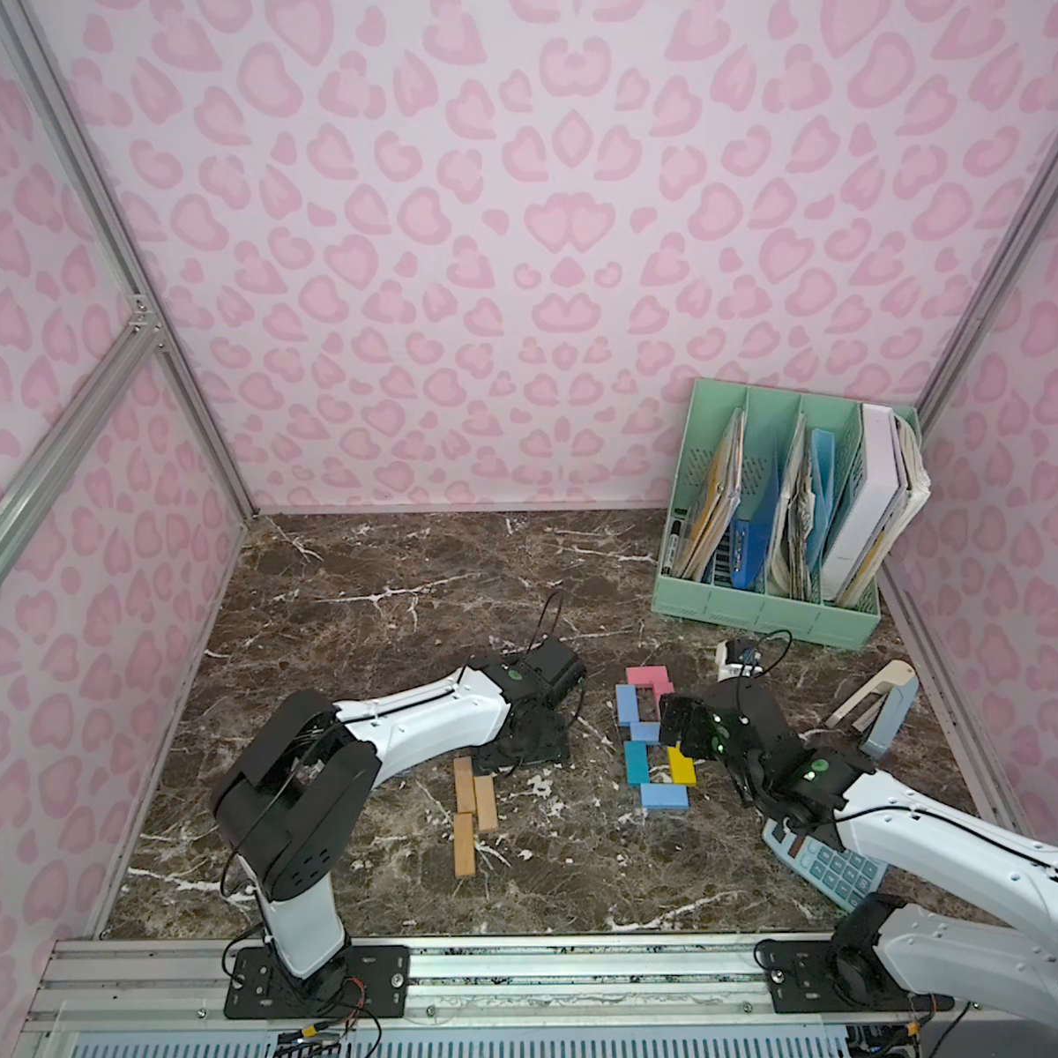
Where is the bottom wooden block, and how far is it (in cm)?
(465, 837), 85.2 cm
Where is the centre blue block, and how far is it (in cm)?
(653, 795), 88.0 cm
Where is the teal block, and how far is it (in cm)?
(636, 753), 92.0 cm
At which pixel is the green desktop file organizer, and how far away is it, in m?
(782, 513), 0.940 m
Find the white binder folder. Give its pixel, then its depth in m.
(875, 490), 0.898 m
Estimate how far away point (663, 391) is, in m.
1.092
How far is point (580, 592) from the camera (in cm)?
111.5
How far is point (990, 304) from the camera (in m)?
0.940
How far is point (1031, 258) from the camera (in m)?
0.883
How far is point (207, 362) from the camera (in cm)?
103.5
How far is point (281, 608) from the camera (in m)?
1.098
